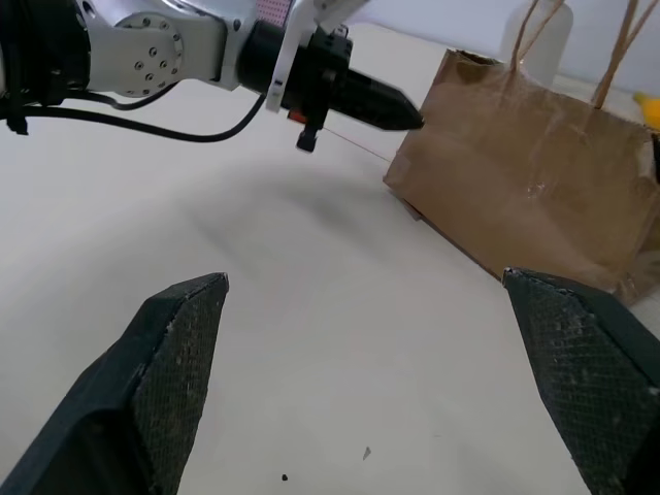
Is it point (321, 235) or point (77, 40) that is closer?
point (77, 40)

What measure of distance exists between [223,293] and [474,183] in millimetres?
251

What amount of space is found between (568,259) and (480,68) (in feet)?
0.505

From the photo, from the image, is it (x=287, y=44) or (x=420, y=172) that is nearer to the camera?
(x=287, y=44)

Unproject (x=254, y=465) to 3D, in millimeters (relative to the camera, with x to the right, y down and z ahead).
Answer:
(-35, 104, 193)

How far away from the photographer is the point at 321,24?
10.15 inches

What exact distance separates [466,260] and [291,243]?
0.450 feet

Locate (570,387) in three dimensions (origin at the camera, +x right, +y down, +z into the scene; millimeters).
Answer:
(45, 25, 73)

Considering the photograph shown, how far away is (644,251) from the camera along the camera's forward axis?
22.4 centimetres

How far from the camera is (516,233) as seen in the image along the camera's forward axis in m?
0.278

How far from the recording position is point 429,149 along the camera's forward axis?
33.5cm

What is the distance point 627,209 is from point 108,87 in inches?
12.09

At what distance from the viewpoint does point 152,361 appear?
0.204 feet

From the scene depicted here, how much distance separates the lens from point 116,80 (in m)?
0.241

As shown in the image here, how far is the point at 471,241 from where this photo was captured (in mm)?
307

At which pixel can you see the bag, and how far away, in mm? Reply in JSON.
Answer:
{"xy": [526, 186], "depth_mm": 271}

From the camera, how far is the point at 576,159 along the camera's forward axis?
0.244 metres

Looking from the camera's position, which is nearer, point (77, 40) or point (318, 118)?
point (77, 40)
